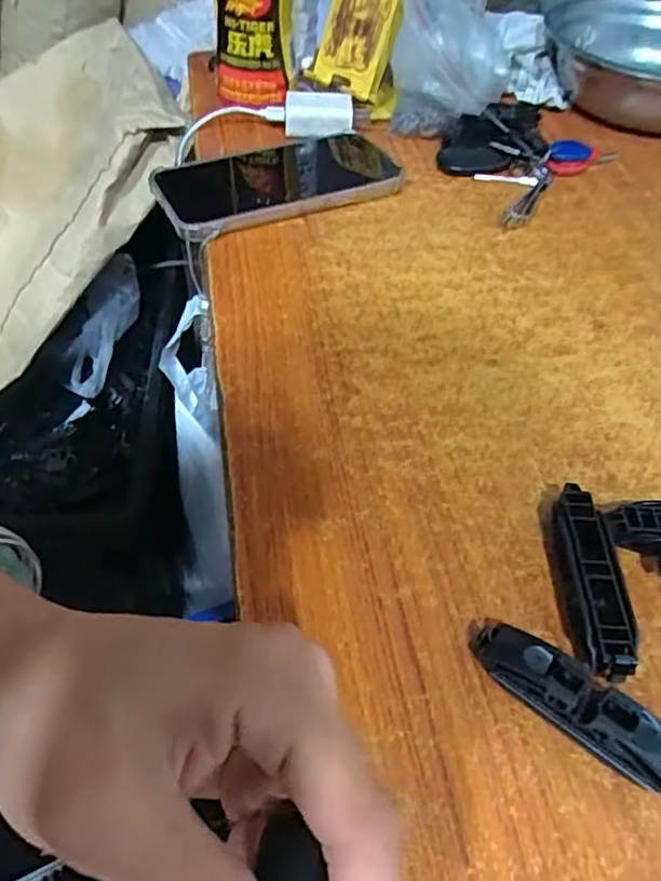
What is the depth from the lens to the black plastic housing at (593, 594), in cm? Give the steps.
Edges: (566, 484), (618, 681)
Real size parallel to the image plane ≈ 8.1 cm
Size in the image = √((618 − 566)² + (681 − 484)²) = 204 px
Focal length ≈ 640 px
Distance from the camera = focal length × real size / size in the image = 640 × 8.1 / 204 = 25.4 cm
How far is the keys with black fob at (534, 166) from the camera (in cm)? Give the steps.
Edges: (436, 160), (613, 155)
Real size parallel to the image plane ≈ 13.4 cm
Size in the image = √((613 − 436)² + (160 − 155)²) = 177 px
Distance from the camera = focal length × real size / size in the image = 640 × 13.4 / 177 = 48.5 cm
